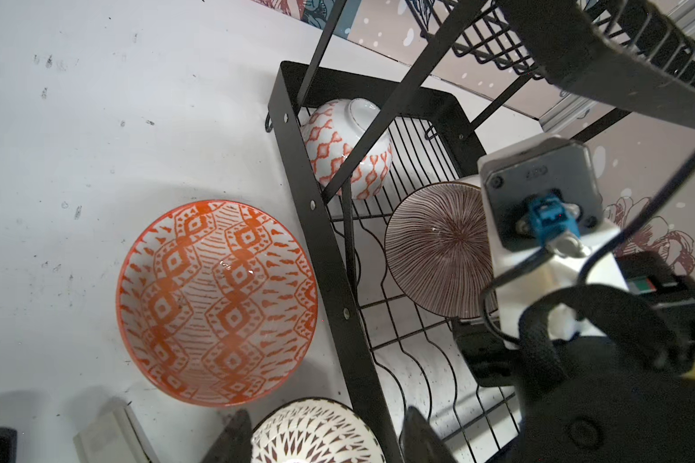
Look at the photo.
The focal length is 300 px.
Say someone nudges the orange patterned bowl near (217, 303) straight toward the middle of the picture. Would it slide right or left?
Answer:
right
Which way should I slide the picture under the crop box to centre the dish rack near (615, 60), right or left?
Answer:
left
